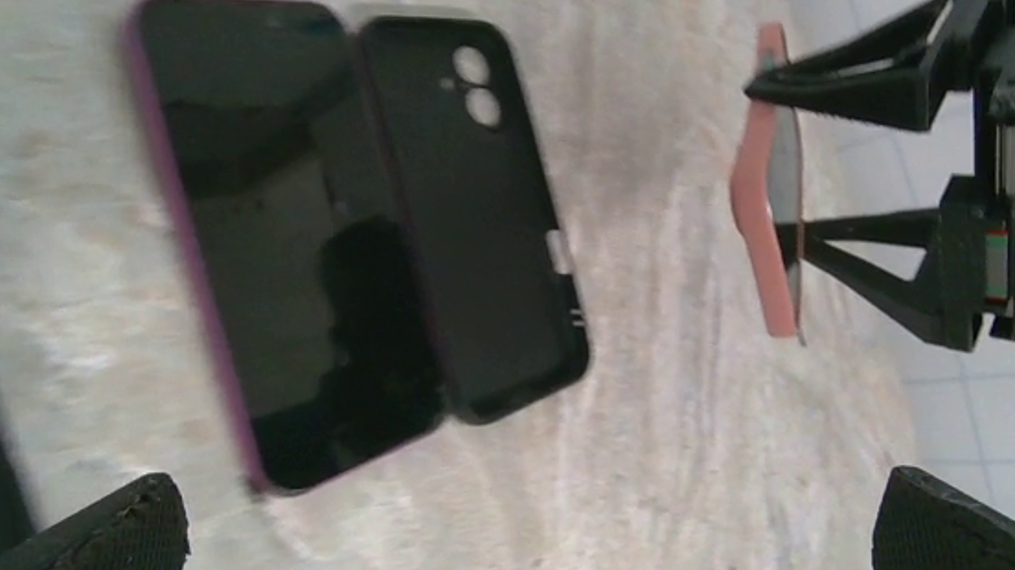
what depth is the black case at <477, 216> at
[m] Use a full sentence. In this image, the depth of the black case at <477, 216> is roughly 0.274 m.
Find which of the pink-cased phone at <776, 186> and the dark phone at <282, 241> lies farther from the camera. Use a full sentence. Checking the pink-cased phone at <776, 186> against the dark phone at <282, 241>, the farther from the camera turns out to be the pink-cased phone.
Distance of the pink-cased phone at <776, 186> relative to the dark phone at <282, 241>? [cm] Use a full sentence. The segment joining the dark phone at <282, 241> and the pink-cased phone at <776, 186> has a length of 17.4 cm.
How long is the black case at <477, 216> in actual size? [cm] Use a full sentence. At its longest, the black case at <477, 216> measures roughly 15.1 cm.
